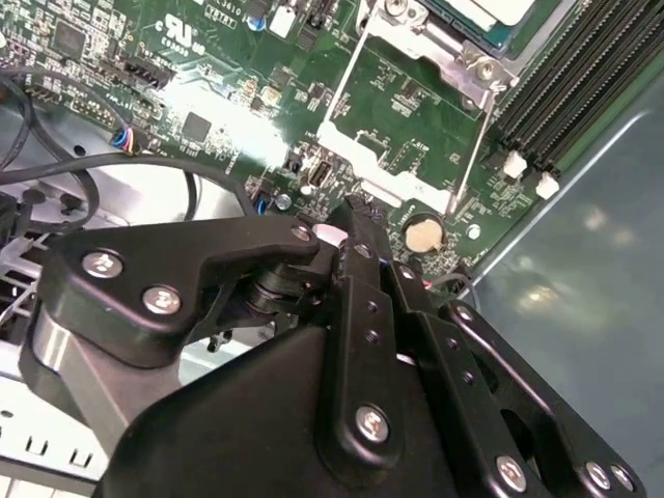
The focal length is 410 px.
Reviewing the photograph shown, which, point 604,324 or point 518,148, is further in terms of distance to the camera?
point 604,324

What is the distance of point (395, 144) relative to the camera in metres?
0.193

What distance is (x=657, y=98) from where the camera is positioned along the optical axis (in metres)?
0.174

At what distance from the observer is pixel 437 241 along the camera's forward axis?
0.706ft

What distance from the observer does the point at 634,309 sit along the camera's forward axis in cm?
20.8

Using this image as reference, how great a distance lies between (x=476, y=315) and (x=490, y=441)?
55 millimetres

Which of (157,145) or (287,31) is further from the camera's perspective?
(157,145)

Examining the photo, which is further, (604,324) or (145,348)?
(604,324)

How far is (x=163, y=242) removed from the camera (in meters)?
0.082

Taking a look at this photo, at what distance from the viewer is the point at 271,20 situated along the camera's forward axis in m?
0.150

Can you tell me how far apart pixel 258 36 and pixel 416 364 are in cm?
14.3

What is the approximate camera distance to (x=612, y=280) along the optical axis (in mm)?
197

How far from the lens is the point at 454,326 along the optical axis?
0.104m

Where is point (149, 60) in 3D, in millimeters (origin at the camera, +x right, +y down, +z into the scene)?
(-76, -79, 172)

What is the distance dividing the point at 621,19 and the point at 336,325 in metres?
0.177

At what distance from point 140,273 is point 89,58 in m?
0.147

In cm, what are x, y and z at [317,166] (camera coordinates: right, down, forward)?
(-0.5, -3.6, 18.4)
